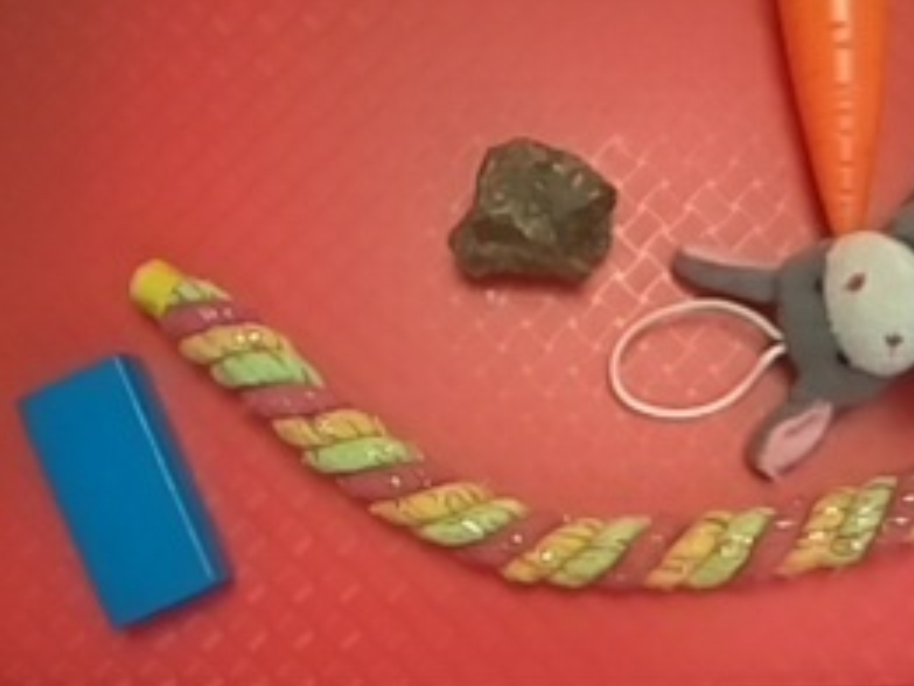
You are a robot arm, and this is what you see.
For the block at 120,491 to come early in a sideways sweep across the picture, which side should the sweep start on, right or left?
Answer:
left
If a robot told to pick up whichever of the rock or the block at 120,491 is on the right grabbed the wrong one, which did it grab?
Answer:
the block
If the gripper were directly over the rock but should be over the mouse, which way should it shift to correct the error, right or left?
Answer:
right
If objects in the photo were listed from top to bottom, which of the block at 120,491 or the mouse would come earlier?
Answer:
the mouse
